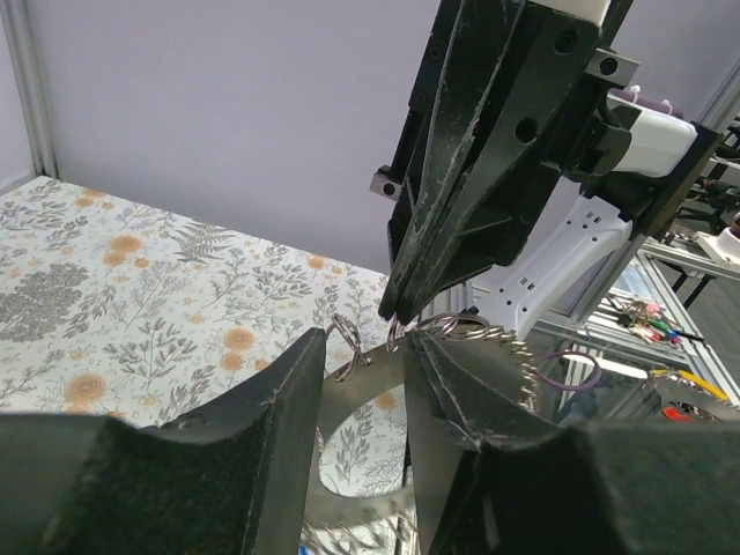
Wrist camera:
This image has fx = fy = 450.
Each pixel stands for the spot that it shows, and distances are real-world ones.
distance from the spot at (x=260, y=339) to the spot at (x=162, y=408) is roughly 15.5 centimetres
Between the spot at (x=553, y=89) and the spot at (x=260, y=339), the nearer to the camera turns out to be the spot at (x=553, y=89).
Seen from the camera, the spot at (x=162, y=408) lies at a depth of 49.7 centimetres.
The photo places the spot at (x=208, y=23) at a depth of 66.2 centimetres.
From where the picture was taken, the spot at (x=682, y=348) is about 86.0 centimetres away.
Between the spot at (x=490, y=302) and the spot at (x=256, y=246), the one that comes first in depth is the spot at (x=490, y=302).
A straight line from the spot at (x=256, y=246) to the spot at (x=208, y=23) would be 34.6 centimetres long.
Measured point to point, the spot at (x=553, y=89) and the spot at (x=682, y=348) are 90.7 centimetres apart.
